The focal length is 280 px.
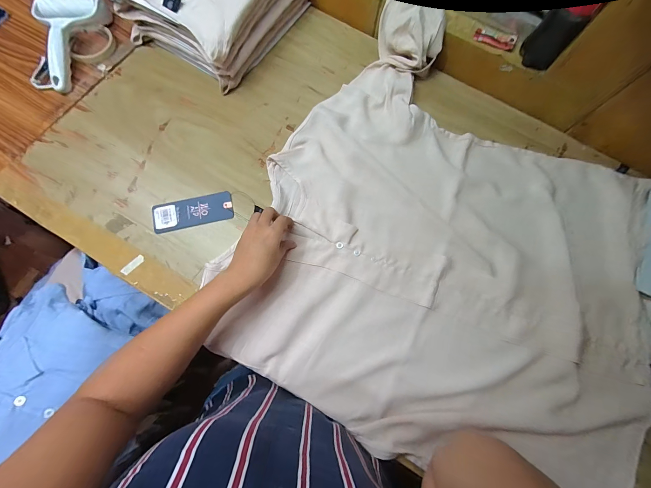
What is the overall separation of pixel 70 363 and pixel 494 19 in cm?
85.5

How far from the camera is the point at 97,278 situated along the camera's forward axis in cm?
47.7

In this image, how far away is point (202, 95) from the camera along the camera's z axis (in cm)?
49.8

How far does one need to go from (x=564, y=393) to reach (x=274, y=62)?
696 millimetres

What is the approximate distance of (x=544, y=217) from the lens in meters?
0.45

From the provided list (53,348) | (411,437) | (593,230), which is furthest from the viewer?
(593,230)

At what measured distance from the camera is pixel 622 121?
542mm

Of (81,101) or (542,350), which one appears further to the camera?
(81,101)

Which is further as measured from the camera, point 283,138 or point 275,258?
point 283,138

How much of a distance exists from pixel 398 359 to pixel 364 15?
0.61 meters

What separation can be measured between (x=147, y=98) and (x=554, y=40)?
2.155 ft

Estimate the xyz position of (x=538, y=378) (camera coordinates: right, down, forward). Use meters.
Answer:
(0.293, 0.185, 0.387)

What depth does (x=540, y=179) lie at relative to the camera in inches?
18.47

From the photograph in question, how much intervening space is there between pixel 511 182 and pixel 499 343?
261 millimetres

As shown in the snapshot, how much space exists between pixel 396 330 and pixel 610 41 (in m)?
0.49

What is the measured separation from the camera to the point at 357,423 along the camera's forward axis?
365 mm

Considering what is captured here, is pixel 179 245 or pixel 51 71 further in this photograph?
pixel 51 71

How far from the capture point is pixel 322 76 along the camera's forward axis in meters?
0.52

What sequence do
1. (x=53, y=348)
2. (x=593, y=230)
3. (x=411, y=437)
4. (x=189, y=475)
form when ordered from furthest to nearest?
(x=593, y=230) > (x=53, y=348) > (x=411, y=437) > (x=189, y=475)

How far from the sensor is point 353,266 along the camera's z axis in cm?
42.4

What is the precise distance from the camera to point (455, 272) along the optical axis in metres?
0.43

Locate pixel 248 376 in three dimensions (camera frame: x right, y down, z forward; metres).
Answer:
(-0.111, 0.192, 0.407)

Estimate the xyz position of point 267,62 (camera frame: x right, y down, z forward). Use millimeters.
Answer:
(-106, -336, 521)
